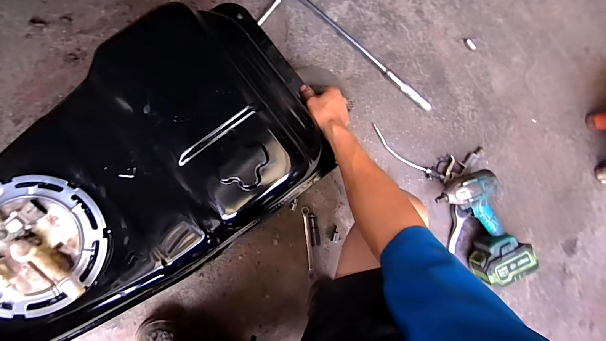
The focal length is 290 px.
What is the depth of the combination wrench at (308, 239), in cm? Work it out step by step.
Opposite edges: (305, 206), (313, 279)
True size parallel to the image plane: about 18.7 cm
Apparent size = sqrt((313 - 305)^2 + (279 - 206)^2) = 73 px
Depth = focal length * true size / apparent size = 290 * 18.7 / 73 = 74.3 cm
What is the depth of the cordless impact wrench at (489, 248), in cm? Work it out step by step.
Opposite edges: (454, 177), (509, 284)
True size parallel to the image plane: about 28.9 cm
Apparent size = sqrt((509 - 454)^2 + (284 - 177)^2) = 120 px
Depth = focal length * true size / apparent size = 290 * 28.9 / 120 = 69.8 cm
